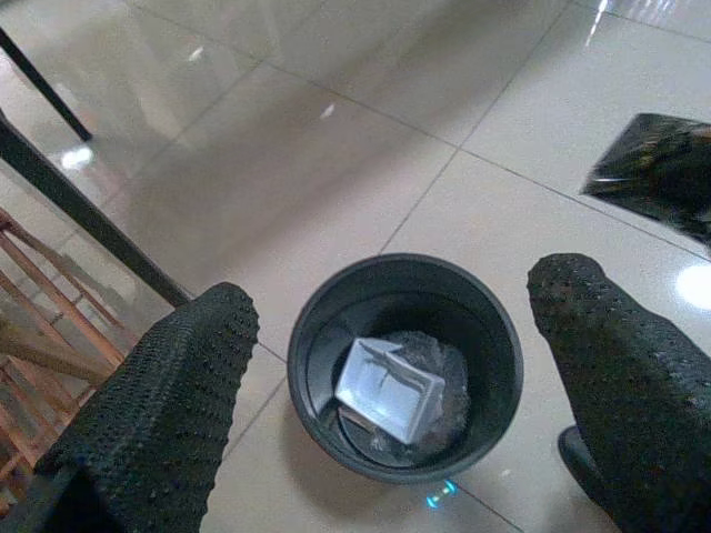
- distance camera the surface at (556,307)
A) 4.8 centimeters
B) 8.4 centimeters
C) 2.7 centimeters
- B) 8.4 centimeters
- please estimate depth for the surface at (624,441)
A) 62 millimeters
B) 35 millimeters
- A) 62 millimeters
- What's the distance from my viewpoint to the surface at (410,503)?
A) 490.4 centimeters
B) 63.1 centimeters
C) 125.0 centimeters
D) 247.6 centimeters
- B) 63.1 centimeters
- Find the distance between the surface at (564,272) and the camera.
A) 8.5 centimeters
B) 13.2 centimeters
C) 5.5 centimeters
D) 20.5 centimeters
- A) 8.5 centimeters
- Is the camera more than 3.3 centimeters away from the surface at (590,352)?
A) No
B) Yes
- B) Yes
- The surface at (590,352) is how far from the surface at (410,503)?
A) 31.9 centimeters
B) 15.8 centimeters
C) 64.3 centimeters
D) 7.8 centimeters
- C) 64.3 centimeters
